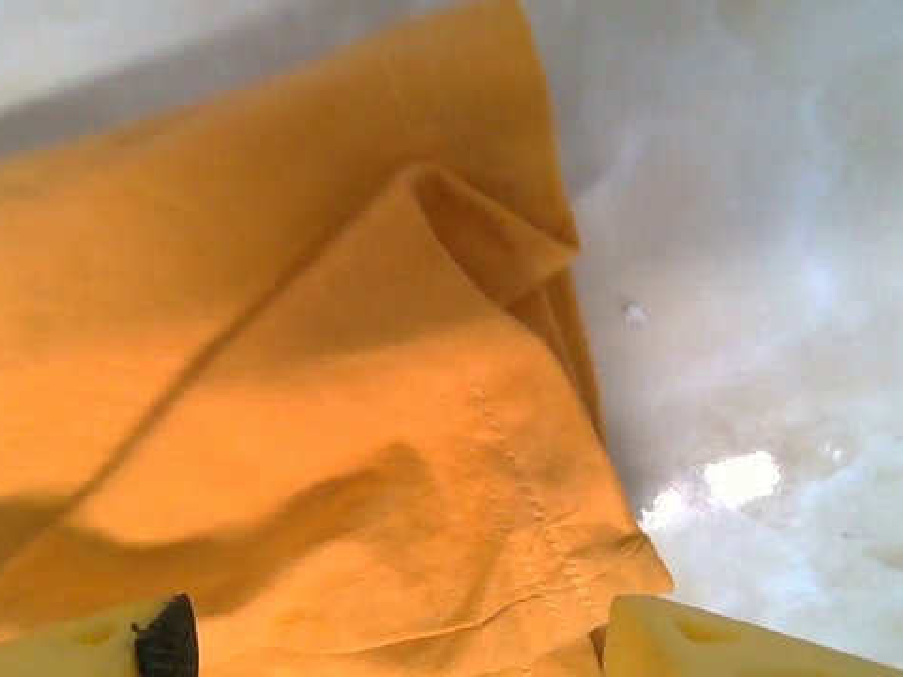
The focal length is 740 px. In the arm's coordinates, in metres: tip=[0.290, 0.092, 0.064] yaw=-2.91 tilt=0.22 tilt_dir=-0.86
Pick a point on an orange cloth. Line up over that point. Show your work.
Orange cloth: pixel (241, 350)
Going straight down, the gripper lands at: (423, 480)
Offset right in the picture ≈ -0.035 m
Offset up in the picture ≈ 0.024 m
Picture right, in the arm's axes = (cos(yaw), sin(yaw)) = (cos(-2.91), sin(-2.91)) = (-0.973, -0.230)
Picture up, in the arm's axes = (-sin(yaw), cos(yaw)) = (0.230, -0.973)
Move = offset right · picture right + offset up · picture up = -0.035 · (-0.973, -0.230) + 0.024 · (0.230, -0.973) = (0.040, -0.015) m
New position = tip + move = (0.290, 0.092) + (0.040, -0.015) = (0.330, 0.077) m
Distance to move = √(0.040² + (-0.015)²) = 0.043 m
Already lined up (within 0.02 m)? 0.043 ≥ 0.02, so no
